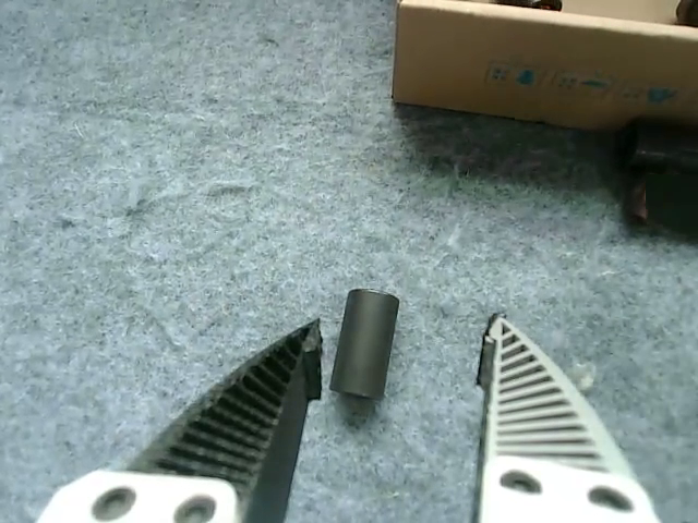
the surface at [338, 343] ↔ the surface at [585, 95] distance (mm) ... 122
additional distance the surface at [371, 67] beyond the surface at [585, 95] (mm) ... 33
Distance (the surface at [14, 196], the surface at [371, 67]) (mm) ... 153
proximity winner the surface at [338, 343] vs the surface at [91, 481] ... surface at [91, 481]
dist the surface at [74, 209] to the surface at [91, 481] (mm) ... 147
